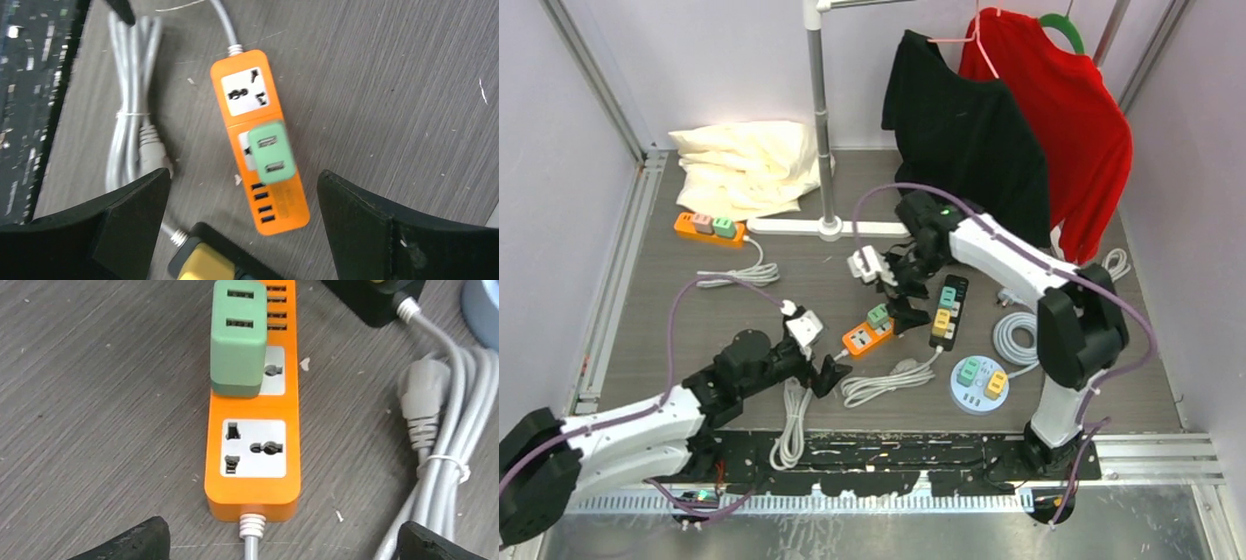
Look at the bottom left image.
- tool tip to the orange strip seen at (253, 495), distance please
In cm, please. Number only.
= 5.7
- How far ahead, along the approach direction, is the plug seen at (237, 341) from the gripper fingers? In cm, please. Number only.
= 8.2
- Is the target, the plug seen at (237, 341), left or right of where the fingers are?
= left
